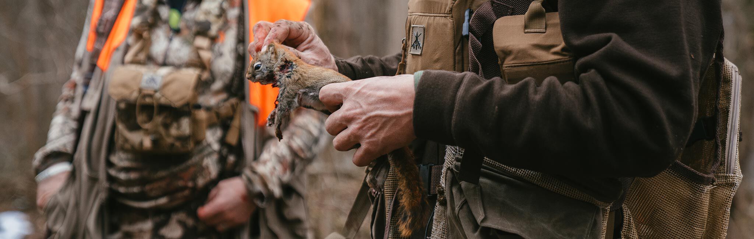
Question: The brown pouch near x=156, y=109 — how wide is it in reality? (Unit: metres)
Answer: 0.2

